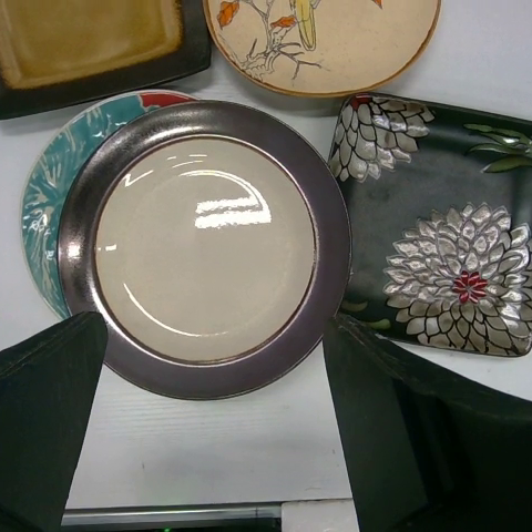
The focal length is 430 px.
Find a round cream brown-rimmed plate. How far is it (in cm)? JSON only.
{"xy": [297, 47], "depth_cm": 36.1}
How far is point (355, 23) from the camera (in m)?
0.362
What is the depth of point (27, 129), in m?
0.369
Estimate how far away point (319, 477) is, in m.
0.374
